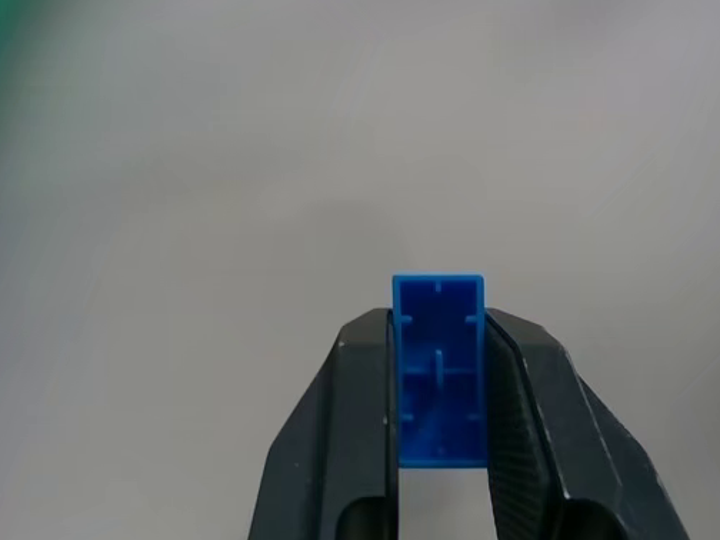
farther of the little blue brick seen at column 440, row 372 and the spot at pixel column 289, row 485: little blue brick seen at column 440, row 372
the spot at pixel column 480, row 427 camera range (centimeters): 8
